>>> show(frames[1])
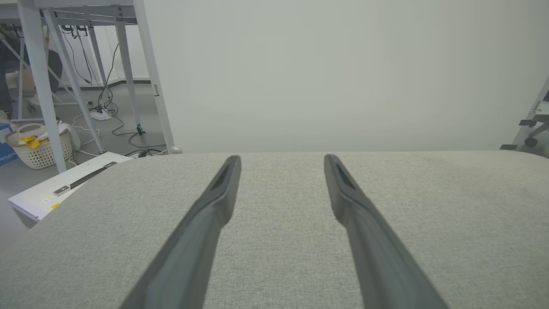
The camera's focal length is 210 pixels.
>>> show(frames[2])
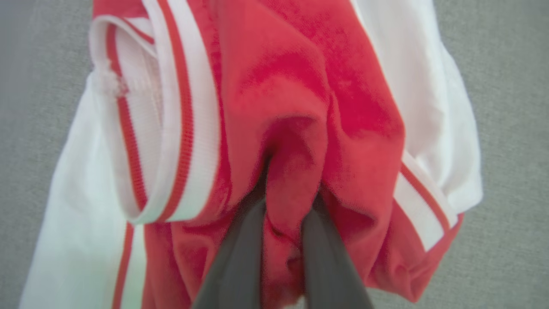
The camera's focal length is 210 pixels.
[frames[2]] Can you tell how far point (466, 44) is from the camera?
113 millimeters
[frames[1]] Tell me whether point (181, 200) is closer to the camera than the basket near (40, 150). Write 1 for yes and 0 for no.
1
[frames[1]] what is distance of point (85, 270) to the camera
204 millimeters
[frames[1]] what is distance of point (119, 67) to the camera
2251 millimeters
